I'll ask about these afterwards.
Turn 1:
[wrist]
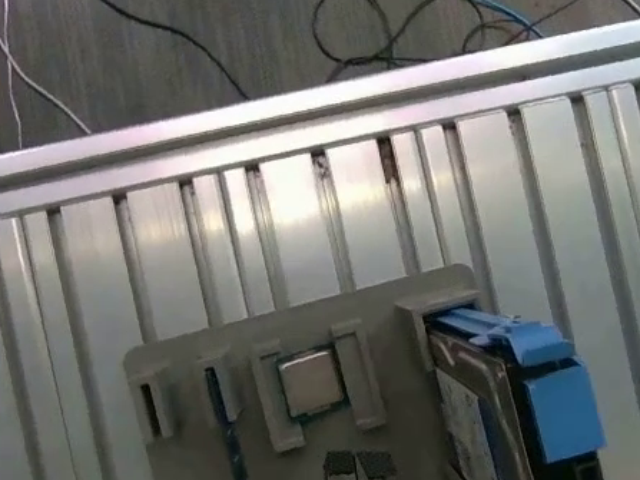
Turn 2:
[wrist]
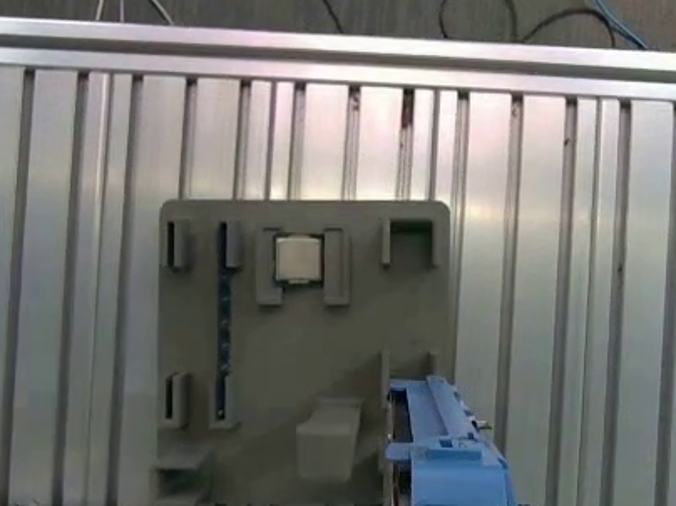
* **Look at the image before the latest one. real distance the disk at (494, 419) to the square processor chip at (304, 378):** 13cm
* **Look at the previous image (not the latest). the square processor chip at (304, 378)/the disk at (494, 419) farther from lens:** The square processor chip
